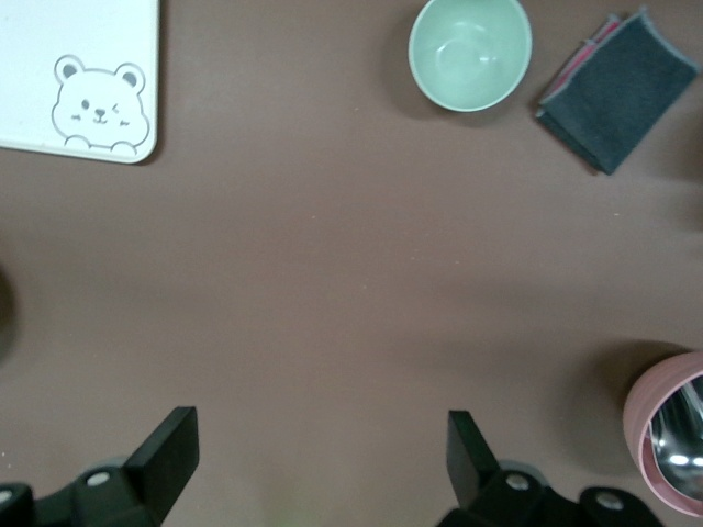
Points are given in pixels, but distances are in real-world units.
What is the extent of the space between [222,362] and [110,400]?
172mm

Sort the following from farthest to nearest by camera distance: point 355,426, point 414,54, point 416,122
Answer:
point 355,426 > point 416,122 > point 414,54

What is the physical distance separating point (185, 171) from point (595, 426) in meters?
0.620

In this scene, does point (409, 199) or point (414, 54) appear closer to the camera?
point (414, 54)

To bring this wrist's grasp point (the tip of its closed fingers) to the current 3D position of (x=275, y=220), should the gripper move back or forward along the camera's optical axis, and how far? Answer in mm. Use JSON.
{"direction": "forward", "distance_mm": 351}

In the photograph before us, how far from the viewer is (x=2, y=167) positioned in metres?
0.513

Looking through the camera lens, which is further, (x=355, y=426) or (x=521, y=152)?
(x=355, y=426)

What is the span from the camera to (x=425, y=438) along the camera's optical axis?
22.53 inches

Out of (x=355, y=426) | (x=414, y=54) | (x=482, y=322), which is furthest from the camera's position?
(x=355, y=426)

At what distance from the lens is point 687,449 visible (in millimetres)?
515

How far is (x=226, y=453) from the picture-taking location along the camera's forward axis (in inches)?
23.23

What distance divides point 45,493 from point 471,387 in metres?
0.633

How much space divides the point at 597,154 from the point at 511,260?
5.97 inches

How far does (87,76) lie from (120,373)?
14.73 inches

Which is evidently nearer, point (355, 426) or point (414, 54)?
point (414, 54)

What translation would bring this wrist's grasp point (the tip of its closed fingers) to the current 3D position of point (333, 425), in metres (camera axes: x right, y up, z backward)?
(-0.018, -0.157, -0.409)

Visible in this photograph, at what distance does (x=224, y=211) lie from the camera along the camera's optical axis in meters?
0.515

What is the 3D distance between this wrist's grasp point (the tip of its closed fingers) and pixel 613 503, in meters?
0.098

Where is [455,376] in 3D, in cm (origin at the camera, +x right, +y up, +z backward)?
(13.1, -14.4, -55.2)

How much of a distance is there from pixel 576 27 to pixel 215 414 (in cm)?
64.1

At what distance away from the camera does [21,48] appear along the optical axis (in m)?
0.480

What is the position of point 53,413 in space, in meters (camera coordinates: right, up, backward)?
(-0.420, -0.207, -0.587)

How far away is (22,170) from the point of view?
51.3cm

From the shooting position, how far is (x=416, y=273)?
0.524m

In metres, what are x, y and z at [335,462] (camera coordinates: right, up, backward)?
(-0.026, -0.273, -0.585)

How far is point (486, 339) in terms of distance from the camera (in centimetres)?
53.9

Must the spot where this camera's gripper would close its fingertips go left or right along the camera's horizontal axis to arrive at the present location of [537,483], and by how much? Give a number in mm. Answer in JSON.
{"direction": "right", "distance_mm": 57}
